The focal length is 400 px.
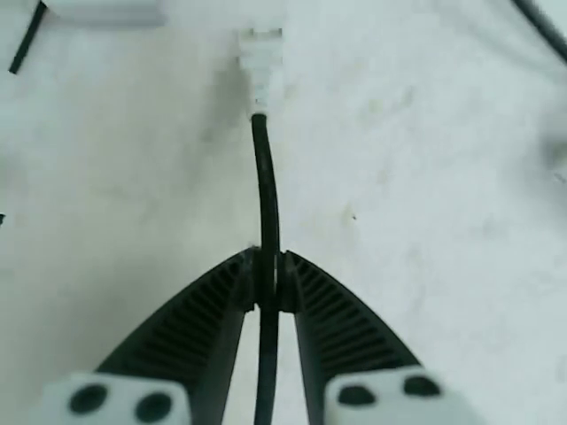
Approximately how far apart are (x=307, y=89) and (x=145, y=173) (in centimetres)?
7.8

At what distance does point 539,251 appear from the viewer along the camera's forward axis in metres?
0.170

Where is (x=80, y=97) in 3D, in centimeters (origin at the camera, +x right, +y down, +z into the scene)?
(-9.0, -4.9, 17.0)

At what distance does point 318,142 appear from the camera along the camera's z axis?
0.169 m

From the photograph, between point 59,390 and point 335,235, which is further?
point 335,235

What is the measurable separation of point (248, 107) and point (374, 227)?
0.074 meters

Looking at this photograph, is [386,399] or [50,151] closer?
[386,399]

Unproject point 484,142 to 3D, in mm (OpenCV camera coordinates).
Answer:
(80, -29, 167)

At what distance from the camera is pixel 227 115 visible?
169 mm

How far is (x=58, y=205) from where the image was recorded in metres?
0.174

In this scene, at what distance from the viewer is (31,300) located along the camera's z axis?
17.7 cm

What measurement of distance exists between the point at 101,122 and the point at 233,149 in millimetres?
57

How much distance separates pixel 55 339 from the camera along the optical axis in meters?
0.178

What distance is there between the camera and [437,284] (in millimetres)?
172

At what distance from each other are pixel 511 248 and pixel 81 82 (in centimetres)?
19.5

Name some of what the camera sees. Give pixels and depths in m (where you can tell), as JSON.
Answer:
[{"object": "table", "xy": [443, 195], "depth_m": 0.169}, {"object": "black cord", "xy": [263, 178]}]

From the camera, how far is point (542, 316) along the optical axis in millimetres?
171
